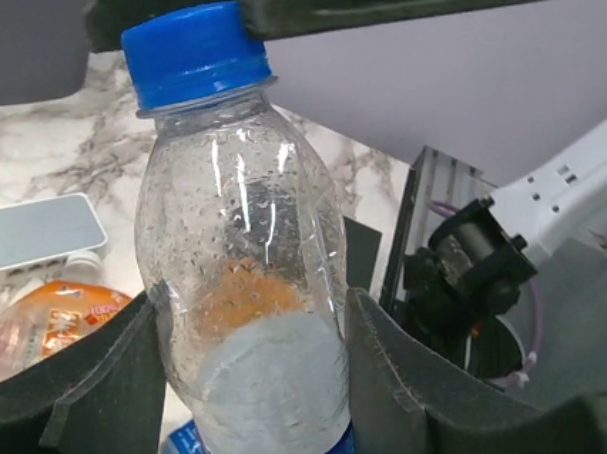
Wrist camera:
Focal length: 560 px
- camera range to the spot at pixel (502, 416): 3in.
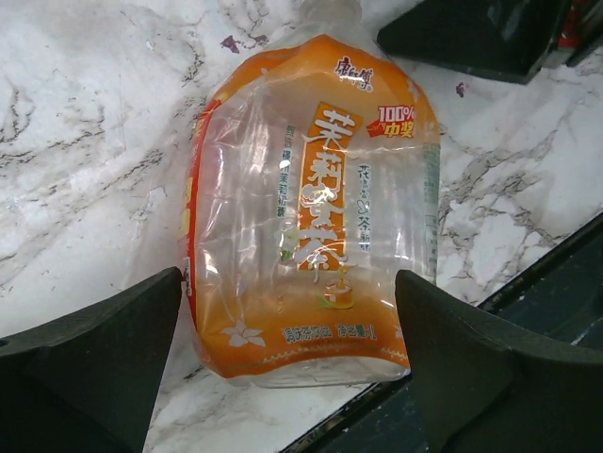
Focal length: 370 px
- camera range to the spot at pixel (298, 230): 6in.
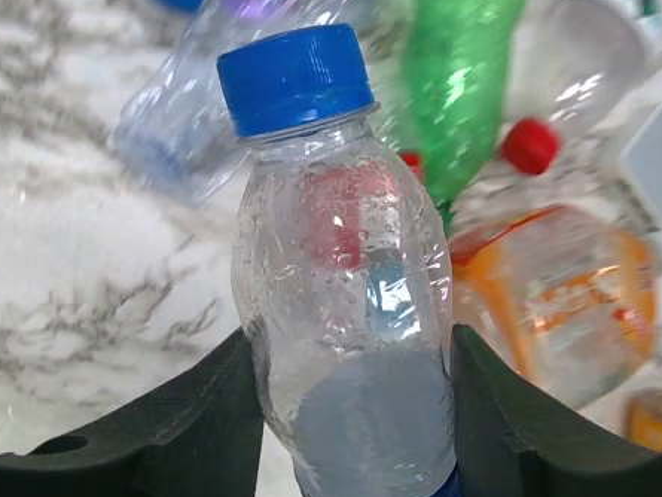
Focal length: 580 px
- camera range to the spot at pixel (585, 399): 13in.
